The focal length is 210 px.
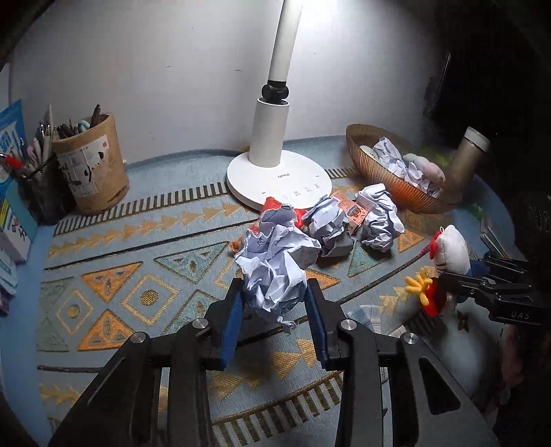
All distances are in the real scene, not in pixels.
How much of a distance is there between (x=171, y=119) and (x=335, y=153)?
32.6cm

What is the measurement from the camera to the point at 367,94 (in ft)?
1.18

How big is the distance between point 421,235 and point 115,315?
0.43 m

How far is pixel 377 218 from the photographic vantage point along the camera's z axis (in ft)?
0.74

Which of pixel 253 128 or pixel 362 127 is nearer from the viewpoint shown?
pixel 253 128

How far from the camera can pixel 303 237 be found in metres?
0.13

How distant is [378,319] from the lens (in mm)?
180

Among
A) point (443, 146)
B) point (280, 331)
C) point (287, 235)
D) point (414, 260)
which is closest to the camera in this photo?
point (287, 235)

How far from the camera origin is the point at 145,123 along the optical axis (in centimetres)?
25.3

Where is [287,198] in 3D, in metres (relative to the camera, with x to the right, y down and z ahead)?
(0.018, -0.040, 0.270)

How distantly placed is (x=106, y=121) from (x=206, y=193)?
17.5 centimetres

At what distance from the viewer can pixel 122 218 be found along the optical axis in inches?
9.02

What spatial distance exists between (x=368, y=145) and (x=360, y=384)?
489 mm

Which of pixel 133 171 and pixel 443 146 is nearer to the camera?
pixel 133 171

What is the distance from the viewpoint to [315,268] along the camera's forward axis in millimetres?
224

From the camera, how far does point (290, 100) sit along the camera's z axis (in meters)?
0.32

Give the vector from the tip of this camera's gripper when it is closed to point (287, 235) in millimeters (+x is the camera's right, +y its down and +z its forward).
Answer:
(9, -32, 1)

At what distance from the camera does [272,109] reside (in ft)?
0.81

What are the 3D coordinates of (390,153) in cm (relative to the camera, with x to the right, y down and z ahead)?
(24.6, -16.1, 37.4)

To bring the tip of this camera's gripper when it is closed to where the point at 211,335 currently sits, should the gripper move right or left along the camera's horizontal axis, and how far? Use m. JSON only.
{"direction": "left", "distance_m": 0.024}

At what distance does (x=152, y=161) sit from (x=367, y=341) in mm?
372

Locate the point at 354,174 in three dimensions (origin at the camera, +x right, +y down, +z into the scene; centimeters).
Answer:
(15.8, -10.8, 37.9)

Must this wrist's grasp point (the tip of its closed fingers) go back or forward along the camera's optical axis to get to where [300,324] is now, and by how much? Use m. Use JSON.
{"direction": "forward", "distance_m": 0.049}

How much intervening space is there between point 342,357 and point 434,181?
0.40 m

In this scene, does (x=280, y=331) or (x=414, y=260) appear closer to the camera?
(x=280, y=331)

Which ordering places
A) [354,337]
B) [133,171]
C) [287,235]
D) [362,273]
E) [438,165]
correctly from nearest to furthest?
[354,337] < [287,235] < [362,273] < [133,171] < [438,165]

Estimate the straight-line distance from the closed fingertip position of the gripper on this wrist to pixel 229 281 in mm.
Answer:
82
